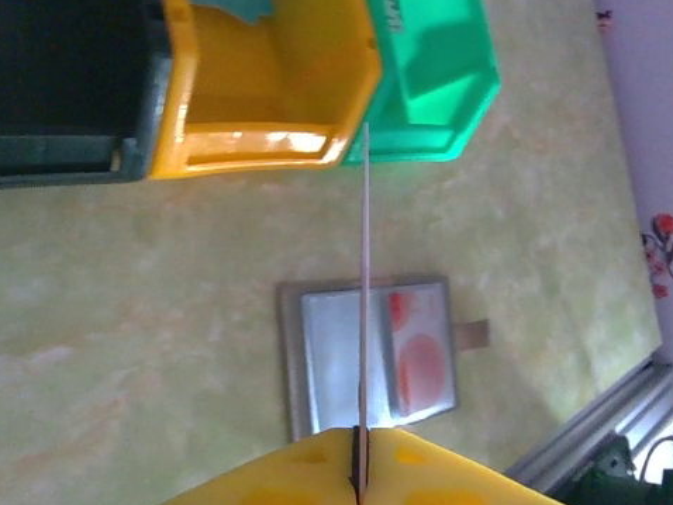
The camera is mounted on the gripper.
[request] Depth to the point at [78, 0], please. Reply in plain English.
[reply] In this image, the depth of the point at [78, 0] is roughly 10.3 inches.
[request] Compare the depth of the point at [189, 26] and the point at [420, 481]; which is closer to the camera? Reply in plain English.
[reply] In the comparison between the point at [189, 26] and the point at [420, 481], the closer to the camera is the point at [420, 481].
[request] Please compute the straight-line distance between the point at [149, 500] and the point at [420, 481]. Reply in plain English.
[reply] In the real scene, the point at [149, 500] and the point at [420, 481] are separated by 9.5 inches, point to point.
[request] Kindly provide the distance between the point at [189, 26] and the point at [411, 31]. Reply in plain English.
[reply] The distance from the point at [189, 26] to the point at [411, 31] is 9.1 inches.
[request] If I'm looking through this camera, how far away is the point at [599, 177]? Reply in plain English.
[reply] Measured from the camera, the point at [599, 177] is 25.6 inches away.
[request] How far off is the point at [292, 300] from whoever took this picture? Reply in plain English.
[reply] The depth at the point at [292, 300] is 13.2 inches.
